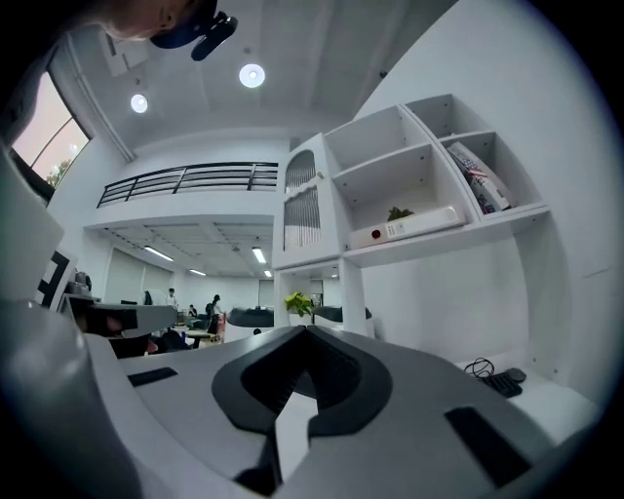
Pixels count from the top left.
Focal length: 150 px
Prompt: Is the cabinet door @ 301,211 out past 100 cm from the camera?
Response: No

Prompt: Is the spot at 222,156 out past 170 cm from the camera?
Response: Yes

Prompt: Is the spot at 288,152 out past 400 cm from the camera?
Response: No

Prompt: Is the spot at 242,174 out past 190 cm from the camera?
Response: Yes

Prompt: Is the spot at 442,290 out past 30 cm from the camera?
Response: Yes

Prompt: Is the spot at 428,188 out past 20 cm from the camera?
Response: Yes

